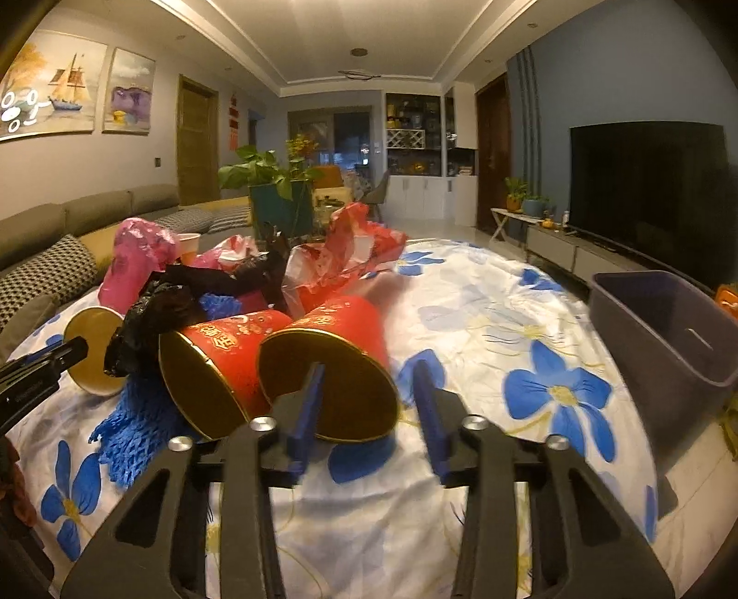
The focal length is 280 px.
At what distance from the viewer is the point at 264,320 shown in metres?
0.182

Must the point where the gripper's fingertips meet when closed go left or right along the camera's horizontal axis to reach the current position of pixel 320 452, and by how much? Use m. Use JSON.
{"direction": "left", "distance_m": 0.028}

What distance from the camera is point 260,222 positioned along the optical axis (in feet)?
2.295

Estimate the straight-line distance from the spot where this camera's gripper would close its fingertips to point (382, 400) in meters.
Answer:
0.020

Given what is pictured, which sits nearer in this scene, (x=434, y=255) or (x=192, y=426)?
(x=192, y=426)

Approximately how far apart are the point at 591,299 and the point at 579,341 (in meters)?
0.092

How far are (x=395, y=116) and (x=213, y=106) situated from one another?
3.059 meters

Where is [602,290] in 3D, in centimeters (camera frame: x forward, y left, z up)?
(22.2, -24.0, 1.2)

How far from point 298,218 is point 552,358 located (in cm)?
67.6

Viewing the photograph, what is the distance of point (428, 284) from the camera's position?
0.284 metres

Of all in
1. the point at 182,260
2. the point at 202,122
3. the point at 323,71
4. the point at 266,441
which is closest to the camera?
the point at 266,441

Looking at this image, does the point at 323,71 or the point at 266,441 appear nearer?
the point at 266,441

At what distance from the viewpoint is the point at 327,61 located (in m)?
3.029

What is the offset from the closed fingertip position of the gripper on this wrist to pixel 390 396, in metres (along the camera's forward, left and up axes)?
(0.009, -0.010, -0.011)

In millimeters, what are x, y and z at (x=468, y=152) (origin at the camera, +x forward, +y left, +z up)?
(4055, -1635, 2470)

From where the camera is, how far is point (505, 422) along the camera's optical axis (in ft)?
0.464

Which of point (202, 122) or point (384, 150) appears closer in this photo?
point (202, 122)

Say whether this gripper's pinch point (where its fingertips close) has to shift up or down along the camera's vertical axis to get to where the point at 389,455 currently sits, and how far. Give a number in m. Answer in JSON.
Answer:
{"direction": "down", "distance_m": 0.045}

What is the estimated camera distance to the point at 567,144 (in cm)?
177.9

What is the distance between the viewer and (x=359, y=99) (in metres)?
4.129

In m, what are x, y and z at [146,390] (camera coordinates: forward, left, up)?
(0.155, 0.163, -0.064)

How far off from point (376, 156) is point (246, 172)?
4.592m

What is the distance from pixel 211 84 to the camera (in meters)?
2.369

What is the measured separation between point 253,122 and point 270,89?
0.768 metres

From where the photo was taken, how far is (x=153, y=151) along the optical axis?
1766 mm

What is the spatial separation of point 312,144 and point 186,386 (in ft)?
13.399

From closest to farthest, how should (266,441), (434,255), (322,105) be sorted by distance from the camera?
(266,441)
(434,255)
(322,105)
